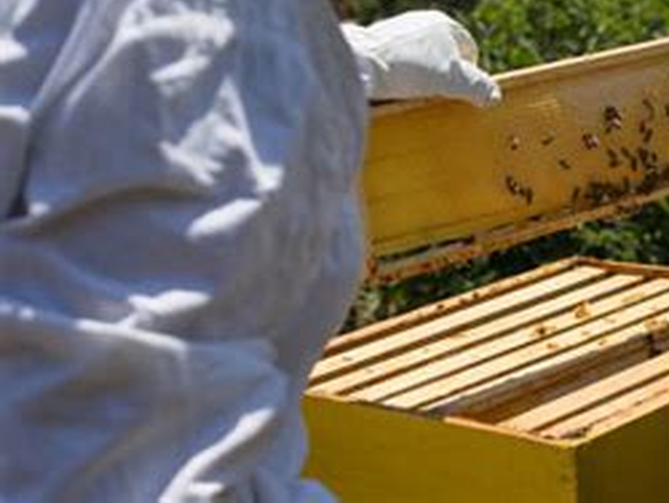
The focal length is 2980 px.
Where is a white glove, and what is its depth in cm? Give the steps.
Pixel: (421, 60)
Opposite edges: (343, 36), (496, 84)
Size in the image = √((496 − 343)² + (84 − 36)²) = 160 px
Real size ≈ 13.1 cm
Distance = focal length × real size / size in the image = 2980 × 13.1 / 160 = 244.0 cm
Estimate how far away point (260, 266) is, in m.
1.656
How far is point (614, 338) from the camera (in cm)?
277.5
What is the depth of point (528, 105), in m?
2.758
